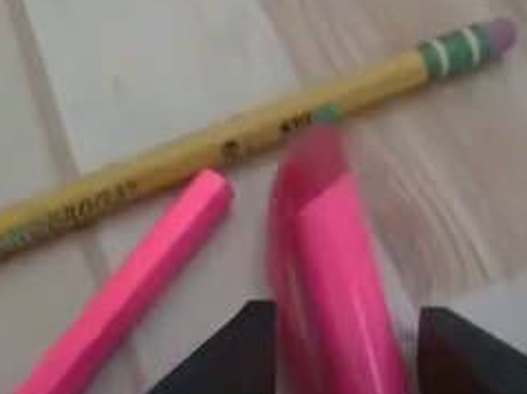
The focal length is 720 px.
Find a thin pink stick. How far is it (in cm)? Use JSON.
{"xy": [91, 340], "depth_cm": 10.7}
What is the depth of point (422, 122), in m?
0.13
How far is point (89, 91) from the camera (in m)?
0.13
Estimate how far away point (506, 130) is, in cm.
13.4
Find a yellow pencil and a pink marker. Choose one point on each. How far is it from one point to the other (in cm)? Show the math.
Yellow pencil: pixel (60, 219), depth ≈ 11.7 cm
Pink marker: pixel (342, 359), depth ≈ 10.4 cm
Difference in the image plane ≈ 4.9 cm
Depth difference = 11.7 - 10.4 = 1.3 cm
Straight-line distance = √(difference in the image plane² + depth difference²) = √(4.9² + 1.3²) = 5.1 cm
